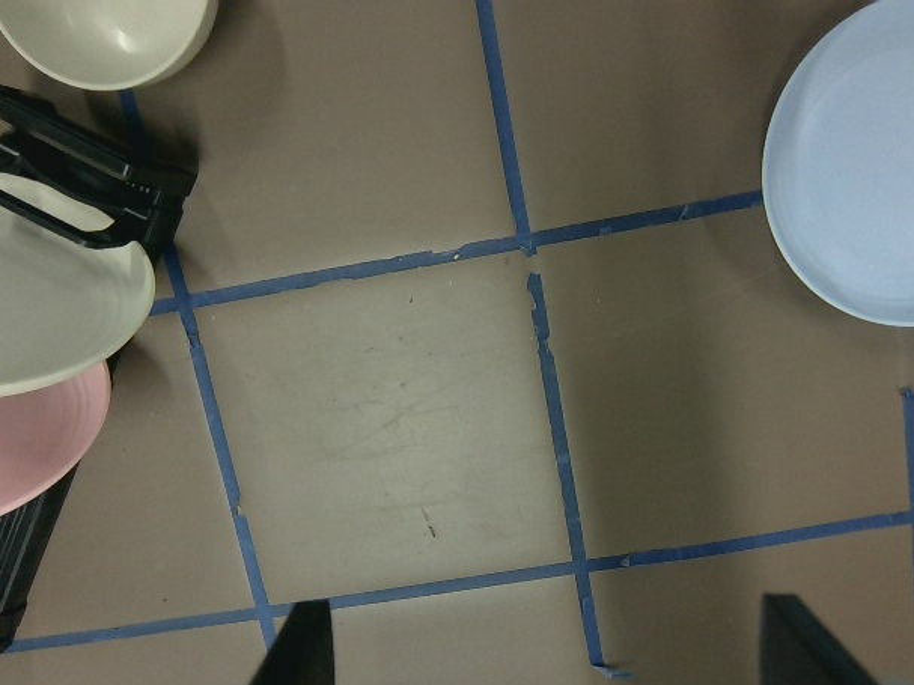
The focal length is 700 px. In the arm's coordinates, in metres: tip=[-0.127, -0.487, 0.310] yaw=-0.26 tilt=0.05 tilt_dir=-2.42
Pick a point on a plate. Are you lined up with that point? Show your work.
Plate: at (865, 136)
Spot straight below the gripper: (520, 372)
Gap right in the image ≈ 0.221 m
Gap up in the image ≈ 0.150 m
Image right, in the arm's axes = (cos(yaw), sin(yaw)) = (cos(-0.26), sin(-0.26)) = (0.966, -0.257)
Image up, in the arm's axes = (-sin(yaw), cos(yaw)) = (0.257, 0.966)
Move = gap right * image right + gap up * image up = 0.221 * (0.966, -0.257) + 0.150 * (0.257, 0.966) = (0.252, 0.088) m
Target = tip + move = (-0.127, -0.487) + (0.252, 0.088) = (0.125, -0.399) m
Distance to move = sqrt(0.252^2 + 0.088^2) = 0.267 m
Lined up (within 0.02 m)? 0.267 >= 0.02, so no
